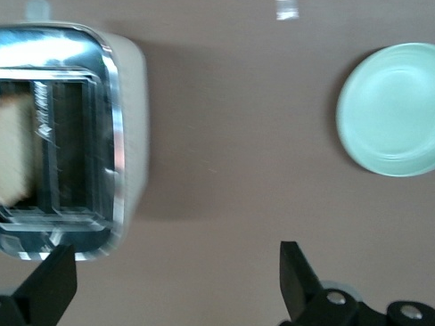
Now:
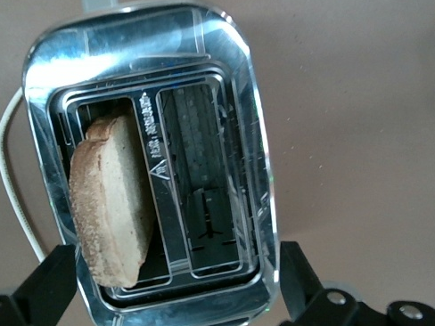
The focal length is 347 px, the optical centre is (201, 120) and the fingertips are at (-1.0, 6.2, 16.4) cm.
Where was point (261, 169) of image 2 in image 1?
[109, 146]
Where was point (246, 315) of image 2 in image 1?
[86, 251]
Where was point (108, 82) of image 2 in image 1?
[18, 69]
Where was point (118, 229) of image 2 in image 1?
[1, 163]
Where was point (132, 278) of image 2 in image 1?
[7, 199]
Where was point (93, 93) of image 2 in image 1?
[8, 74]
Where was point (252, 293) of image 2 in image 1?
[96, 236]
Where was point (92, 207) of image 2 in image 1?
out of view
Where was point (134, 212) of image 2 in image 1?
[25, 160]
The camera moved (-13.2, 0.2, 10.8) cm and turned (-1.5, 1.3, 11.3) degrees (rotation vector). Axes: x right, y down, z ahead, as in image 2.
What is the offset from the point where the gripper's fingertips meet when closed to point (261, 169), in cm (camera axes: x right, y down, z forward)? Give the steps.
Match in image 1: (109, 146)
Lens distortion: small
Without the rotation = (109, 146) rotated by (1.5, -1.3, -11.3) degrees = (107, 155)
Shift in x = 107 − 261 = -154 px
Pixels from centre = 107 − 201 = -94 px
Depth = (focal length × move right − pixels from centre × move ahead) / shift = (347 × (-13.2) − (-94) × 10.8) / (-154) = (-4580.4 − (-1015.2)) / (-154) = -3565.2 / (-154) = 23.2 cm
Right of the camera = (x − centre x) × depth / focal length = (261 − 201) × 23.2 / 347 = 4.0 cm
Down from the camera = (y − centre y) × depth / focal length = (169 − 120) × 23.2 / 347 = 3.3 cm
Offset = (right, down, depth) − fingertips = (4.0, 3.3, 23.2) − (-1.0, 6.2, 16.4) = (5.0, -2.9, 6.8) cm
Between the fingers? no
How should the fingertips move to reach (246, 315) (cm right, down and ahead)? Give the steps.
Match in image 1: (86, 251)
Lens distortion: small
Without the rotation = (86, 251) rotated by (1.5, -1.3, -11.3) degrees = (105, 262)
Shift in x = 105 − 246 = -141 px
Pixels from centre = 105 − 201 = -96 px
Depth = (focal length × move right − pixels from centre × move ahead) / shift = (347 × (-13.2) − (-96) × 10.8) / (-141) = (-4580.4 − (-1036.8)) / (-141) = -3543.6 / (-141) = 25.1 cm
Right of the camera ≈ 3.3 cm
Down from the camera ≈ 14.3 cm
Offset = (right, down, depth) − fingertips = (3.3, 14.3, 25.1) − (-1.0, 6.2, 16.4) = (4.3, 8.1, 8.7) cm
Between the fingers? no
